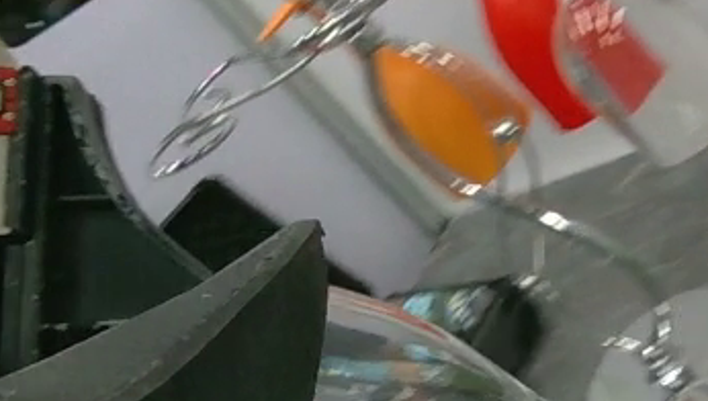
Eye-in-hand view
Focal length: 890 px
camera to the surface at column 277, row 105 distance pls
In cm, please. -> It's about 105.5 cm away.
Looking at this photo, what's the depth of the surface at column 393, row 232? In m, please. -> 1.104 m or so.
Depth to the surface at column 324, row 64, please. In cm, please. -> Its depth is about 104.0 cm.
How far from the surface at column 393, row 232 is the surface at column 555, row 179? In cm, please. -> I get 23.2 cm.
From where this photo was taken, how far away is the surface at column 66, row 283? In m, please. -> Depth: 0.294 m.
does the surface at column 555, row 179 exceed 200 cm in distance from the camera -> no
